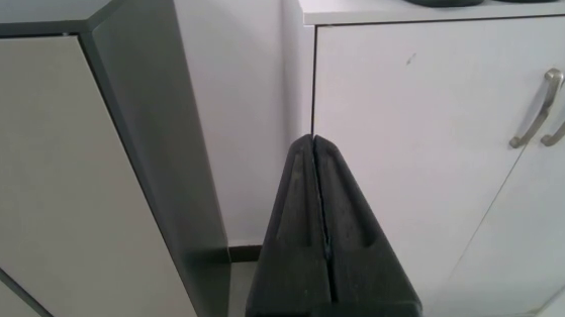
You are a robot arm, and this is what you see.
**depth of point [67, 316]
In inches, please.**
17.2 inches

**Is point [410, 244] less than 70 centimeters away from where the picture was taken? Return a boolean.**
True

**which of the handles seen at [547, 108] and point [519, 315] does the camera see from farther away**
Point [519, 315]

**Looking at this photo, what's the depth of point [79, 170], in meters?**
0.282 meters

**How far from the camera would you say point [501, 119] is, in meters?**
0.272 meters

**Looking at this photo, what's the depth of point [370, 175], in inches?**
11.9 inches

